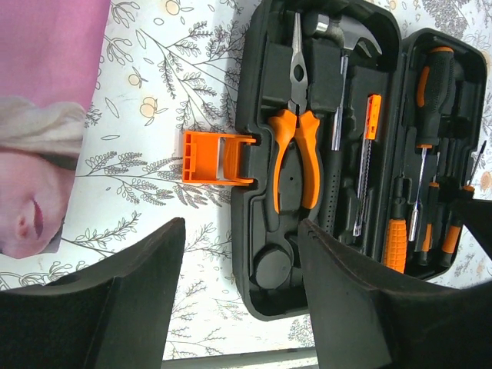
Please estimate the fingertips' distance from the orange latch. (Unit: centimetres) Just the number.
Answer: 8.2
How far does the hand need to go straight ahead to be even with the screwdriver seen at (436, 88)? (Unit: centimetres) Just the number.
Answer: 17.8
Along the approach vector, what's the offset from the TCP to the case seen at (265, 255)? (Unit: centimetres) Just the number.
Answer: 3.1
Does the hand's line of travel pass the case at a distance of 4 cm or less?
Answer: No
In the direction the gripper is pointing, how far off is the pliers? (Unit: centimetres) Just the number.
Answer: 9.9
